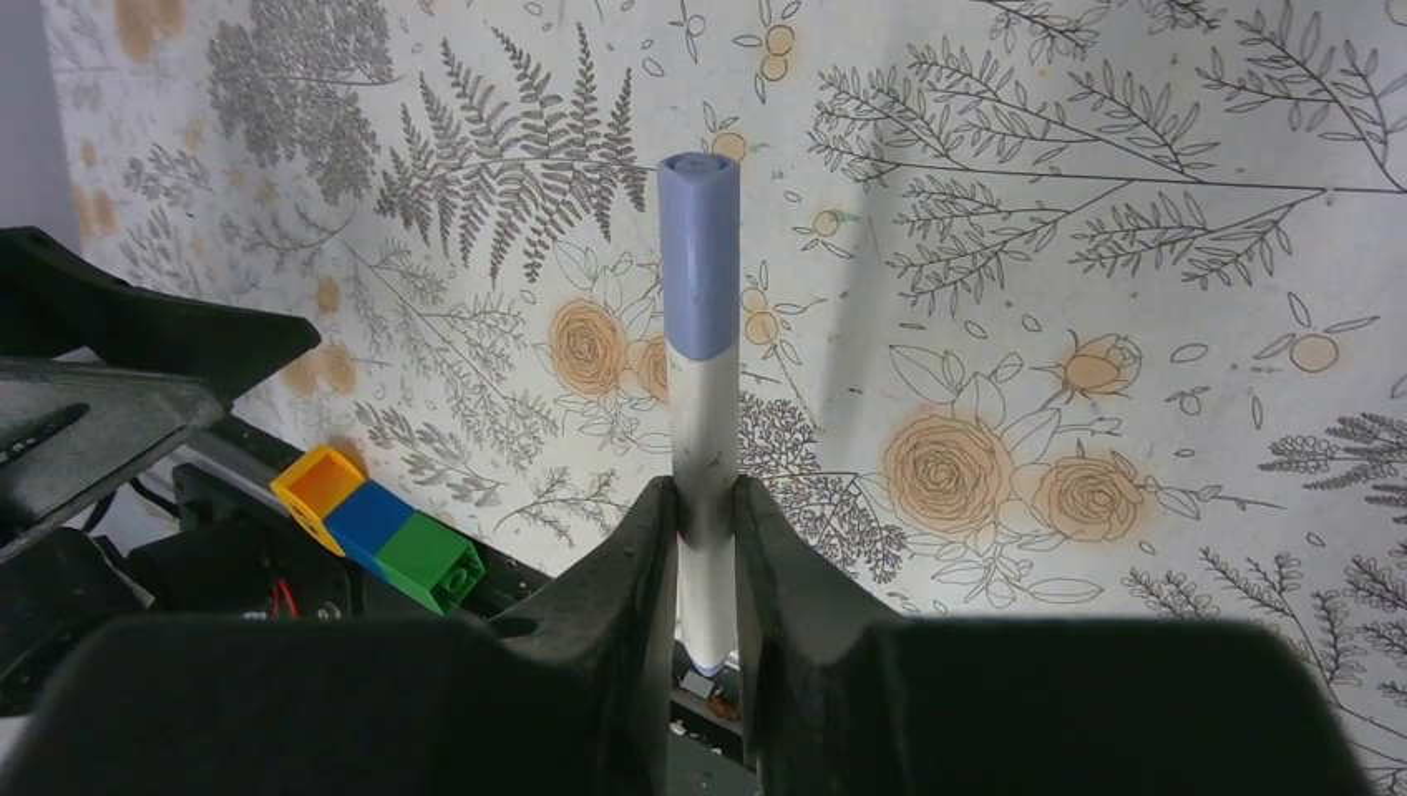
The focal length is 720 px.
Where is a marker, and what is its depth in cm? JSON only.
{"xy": [701, 186], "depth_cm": 9.9}
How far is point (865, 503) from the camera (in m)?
0.245
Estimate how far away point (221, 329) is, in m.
0.298
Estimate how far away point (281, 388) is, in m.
0.418
